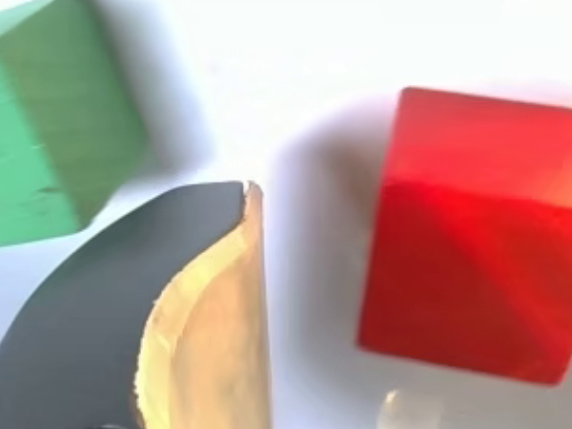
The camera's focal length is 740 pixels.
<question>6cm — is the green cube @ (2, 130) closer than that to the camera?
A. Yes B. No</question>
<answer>B.</answer>
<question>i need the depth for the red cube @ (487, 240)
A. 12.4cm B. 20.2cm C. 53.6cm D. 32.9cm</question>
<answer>A.</answer>
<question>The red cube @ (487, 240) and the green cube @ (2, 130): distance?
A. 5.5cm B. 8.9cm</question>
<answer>B.</answer>
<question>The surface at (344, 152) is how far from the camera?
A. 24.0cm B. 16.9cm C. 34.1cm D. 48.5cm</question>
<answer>B.</answer>
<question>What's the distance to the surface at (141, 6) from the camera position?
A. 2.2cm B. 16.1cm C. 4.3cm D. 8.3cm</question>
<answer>B.</answer>
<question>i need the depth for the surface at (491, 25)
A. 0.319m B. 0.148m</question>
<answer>B.</answer>
